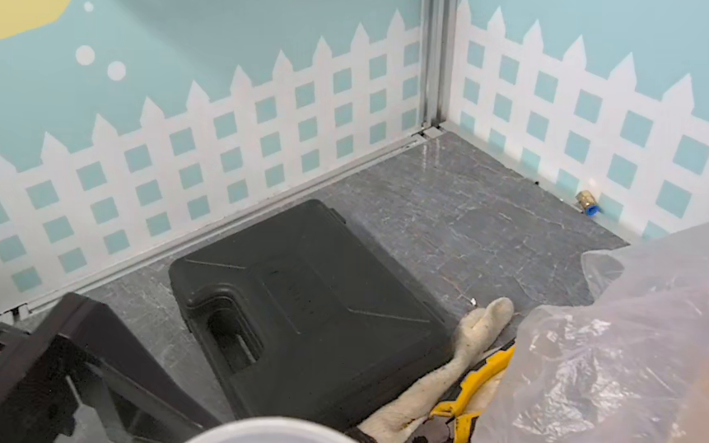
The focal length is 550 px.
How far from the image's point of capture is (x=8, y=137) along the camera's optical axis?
565mm

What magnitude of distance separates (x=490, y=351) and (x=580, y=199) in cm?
28.3

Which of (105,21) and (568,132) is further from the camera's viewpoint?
(568,132)

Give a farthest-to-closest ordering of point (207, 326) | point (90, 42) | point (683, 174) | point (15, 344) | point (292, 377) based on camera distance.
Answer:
point (683, 174) > point (90, 42) > point (207, 326) > point (292, 377) > point (15, 344)

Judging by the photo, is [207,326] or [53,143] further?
[53,143]

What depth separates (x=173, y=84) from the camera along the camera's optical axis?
65.0cm

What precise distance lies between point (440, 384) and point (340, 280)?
0.125 meters

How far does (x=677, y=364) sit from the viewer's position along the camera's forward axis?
0.631ft

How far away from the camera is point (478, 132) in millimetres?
855

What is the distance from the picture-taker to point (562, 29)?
2.256 feet

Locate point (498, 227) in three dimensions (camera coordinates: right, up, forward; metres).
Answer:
(0.162, -0.008, 0.679)

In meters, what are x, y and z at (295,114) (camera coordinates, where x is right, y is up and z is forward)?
(-0.088, 0.138, 0.774)

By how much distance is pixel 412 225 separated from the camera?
2.253ft

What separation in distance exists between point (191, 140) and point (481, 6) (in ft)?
1.356

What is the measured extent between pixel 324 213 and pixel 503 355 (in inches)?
8.78

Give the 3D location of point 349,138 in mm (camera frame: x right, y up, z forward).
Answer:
(-14, 115, 852)

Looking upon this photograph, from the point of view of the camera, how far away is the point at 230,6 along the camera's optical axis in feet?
2.129

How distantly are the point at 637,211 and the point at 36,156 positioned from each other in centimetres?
69.1

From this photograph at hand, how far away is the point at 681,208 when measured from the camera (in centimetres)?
64.4

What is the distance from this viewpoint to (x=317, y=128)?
806 millimetres

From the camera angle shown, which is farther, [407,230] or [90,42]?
[407,230]

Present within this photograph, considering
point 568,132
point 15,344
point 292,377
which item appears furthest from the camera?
point 568,132
